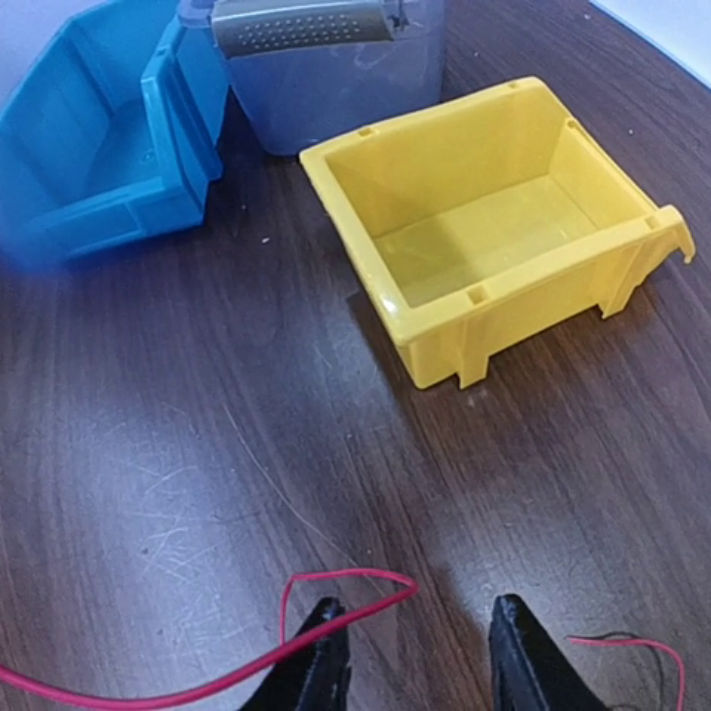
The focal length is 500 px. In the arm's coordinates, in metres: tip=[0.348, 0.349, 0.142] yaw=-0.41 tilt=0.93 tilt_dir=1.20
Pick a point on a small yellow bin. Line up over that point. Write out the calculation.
Small yellow bin: at (488, 221)
Spot straight below the gripper: (434, 615)
Offset right in the picture: about 0.039 m
Offset up in the picture: about 0.216 m
Picture right, in the arm's axes = (cos(yaw), sin(yaw)) = (cos(-0.41), sin(-0.41)) = (0.917, -0.399)
Picture up, in the arm's axes = (-sin(yaw), cos(yaw)) = (0.399, 0.917)
Move = offset right * picture right + offset up * picture up = 0.039 * (0.917, -0.399) + 0.216 * (0.399, 0.917) = (0.122, 0.183) m
Target = tip + move = (0.348, 0.349) + (0.122, 0.183) = (0.470, 0.532) m
Distance to move = sqrt(0.122^2 + 0.183^2) = 0.220 m
Lined up before moving (within 0.02 m)? 0.220 >= 0.02, so no
